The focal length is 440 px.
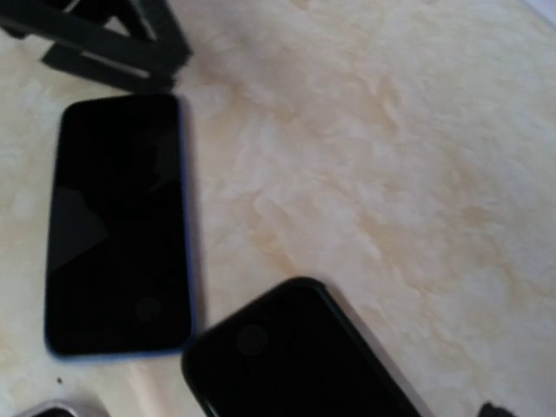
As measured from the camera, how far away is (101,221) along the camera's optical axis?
8.47 inches

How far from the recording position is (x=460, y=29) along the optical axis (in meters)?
0.32

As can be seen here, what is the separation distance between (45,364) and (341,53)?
25.8 centimetres

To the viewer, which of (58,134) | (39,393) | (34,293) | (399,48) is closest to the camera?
(39,393)

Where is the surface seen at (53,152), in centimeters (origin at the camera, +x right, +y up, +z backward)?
(-12.7, 3.2, -23.8)

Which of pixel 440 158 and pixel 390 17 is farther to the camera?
pixel 390 17

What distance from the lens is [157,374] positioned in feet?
0.62

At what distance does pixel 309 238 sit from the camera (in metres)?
0.23

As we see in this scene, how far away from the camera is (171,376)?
0.19 m

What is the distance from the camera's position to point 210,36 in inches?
11.40

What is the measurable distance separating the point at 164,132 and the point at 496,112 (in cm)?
21.8

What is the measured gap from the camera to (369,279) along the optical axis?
0.22 meters

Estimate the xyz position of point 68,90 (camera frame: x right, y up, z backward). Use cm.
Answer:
(-13.0, 7.4, -26.0)

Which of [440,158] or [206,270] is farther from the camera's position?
[440,158]

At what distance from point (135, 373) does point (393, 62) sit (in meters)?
0.25

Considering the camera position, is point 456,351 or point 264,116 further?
point 264,116

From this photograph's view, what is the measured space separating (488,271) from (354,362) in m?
0.10

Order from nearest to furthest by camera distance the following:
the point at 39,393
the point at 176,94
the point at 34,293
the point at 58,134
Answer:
the point at 39,393
the point at 34,293
the point at 58,134
the point at 176,94

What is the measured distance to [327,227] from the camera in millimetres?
230

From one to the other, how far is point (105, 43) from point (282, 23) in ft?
0.59

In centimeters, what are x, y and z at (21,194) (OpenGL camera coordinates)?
(-13.9, 0.8, -22.4)

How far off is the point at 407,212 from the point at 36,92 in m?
0.24

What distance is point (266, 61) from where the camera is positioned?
28.2 cm
